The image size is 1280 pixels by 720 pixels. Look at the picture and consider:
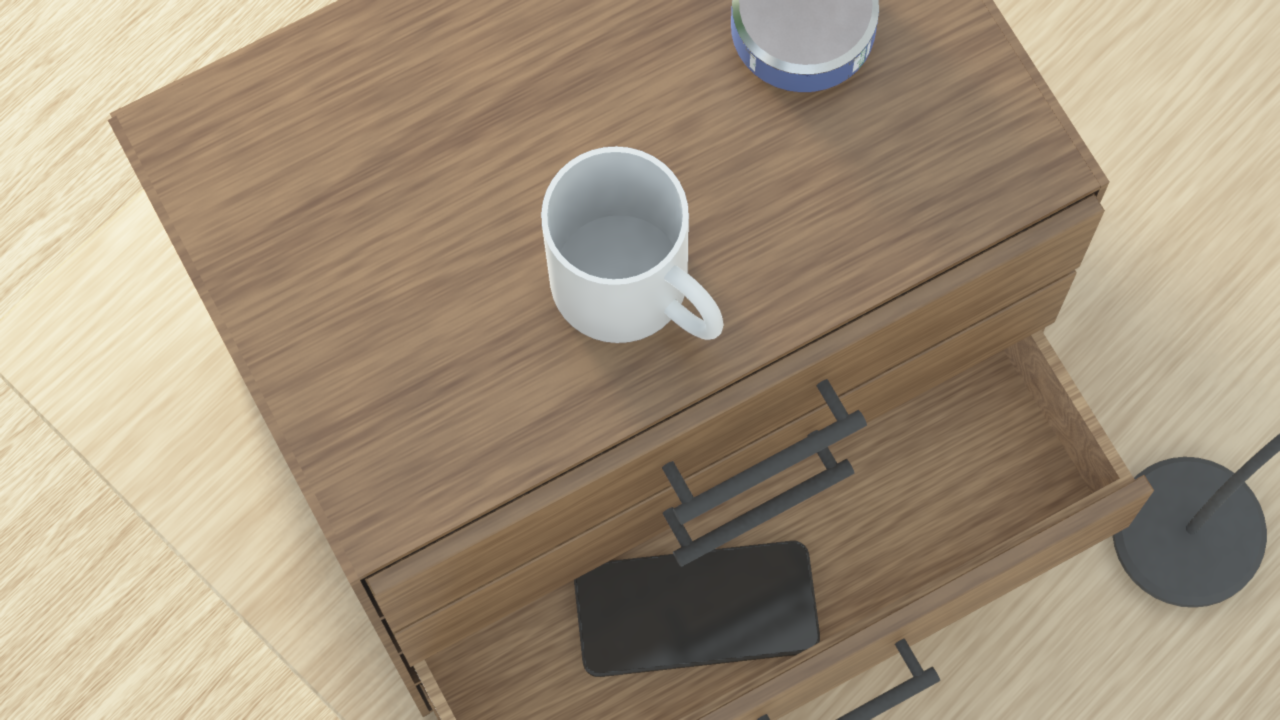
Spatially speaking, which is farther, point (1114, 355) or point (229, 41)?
point (229, 41)

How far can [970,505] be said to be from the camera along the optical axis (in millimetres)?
1799

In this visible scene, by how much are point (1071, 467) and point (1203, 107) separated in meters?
0.363

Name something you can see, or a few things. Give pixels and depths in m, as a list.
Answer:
- phone (697, 609): 1.771 m

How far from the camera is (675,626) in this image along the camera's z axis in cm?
176.8

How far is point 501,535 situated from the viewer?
148.0 centimetres

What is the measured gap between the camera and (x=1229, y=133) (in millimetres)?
2005

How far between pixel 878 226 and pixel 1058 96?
0.551 meters

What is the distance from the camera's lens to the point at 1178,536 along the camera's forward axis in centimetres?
189.4

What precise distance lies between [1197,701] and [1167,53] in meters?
0.503

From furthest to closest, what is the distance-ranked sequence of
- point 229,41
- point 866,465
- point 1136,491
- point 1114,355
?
1. point 229,41
2. point 1114,355
3. point 866,465
4. point 1136,491

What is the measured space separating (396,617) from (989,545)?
18.24 inches

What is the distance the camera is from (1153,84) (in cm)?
201.8

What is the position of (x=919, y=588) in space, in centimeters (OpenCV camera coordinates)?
(18.1, 14.8, 170.0)

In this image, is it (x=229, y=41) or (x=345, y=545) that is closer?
(x=345, y=545)

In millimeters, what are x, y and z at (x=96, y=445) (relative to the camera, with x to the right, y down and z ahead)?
(-402, 63, 1943)

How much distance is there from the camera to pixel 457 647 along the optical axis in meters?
1.774

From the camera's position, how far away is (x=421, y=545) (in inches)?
57.51
